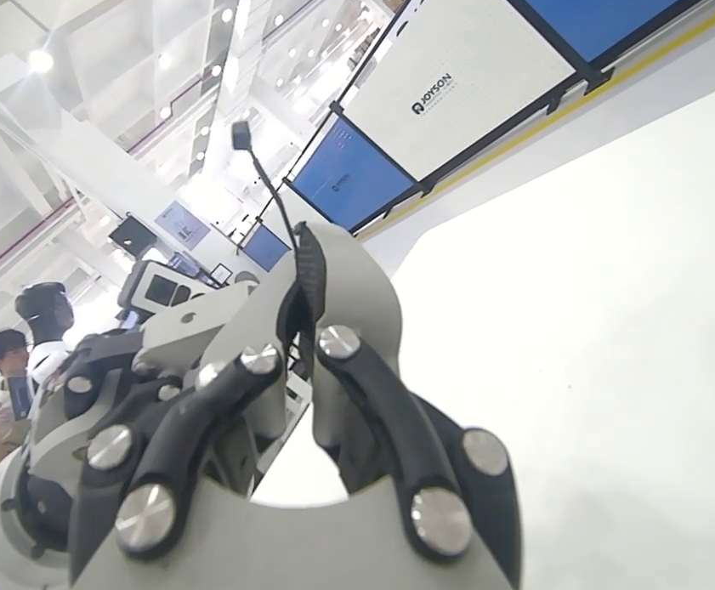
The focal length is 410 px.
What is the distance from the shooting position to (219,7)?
6.312 m

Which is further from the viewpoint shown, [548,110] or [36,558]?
[548,110]

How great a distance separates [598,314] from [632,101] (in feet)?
6.249

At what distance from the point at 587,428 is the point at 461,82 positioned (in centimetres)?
260.0

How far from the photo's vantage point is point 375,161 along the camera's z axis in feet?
10.394

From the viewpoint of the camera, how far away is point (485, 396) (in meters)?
0.337

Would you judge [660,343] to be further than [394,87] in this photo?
No

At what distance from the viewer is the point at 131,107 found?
246.60 inches

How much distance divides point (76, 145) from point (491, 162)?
5.440 meters

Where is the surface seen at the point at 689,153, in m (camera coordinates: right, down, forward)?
(0.265, -0.117, 0.339)

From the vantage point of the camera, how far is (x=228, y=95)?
22.313 feet

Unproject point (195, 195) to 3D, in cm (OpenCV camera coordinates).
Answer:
(-295.4, -184.6, 656.1)

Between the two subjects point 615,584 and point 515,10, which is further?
point 515,10

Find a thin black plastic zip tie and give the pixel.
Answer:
(265, 176)

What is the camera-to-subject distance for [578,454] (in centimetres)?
25.3

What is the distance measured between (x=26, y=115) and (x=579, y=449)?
6.538 meters

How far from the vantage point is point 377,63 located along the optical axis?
98.70 inches

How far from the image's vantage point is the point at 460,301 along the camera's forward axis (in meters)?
0.465
